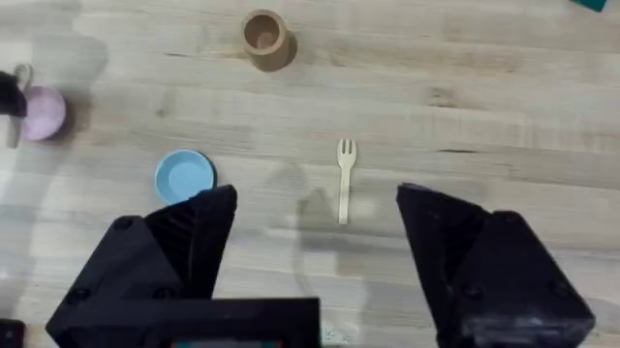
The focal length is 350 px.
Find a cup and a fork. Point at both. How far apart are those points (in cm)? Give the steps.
Cup: at (265, 36), depth ≈ 46.7 cm
Fork: at (345, 182), depth ≈ 47.0 cm
Gap in the image plane ≈ 22.0 cm
Depth gap = 47.0 - 46.7 = 0.3 cm
Total distance = √(gap in the image plane² + depth gap²) = √(22.0² + 0.3²) = 22.0 cm
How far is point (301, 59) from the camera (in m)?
0.488
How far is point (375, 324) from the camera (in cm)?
45.7
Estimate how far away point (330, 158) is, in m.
0.476
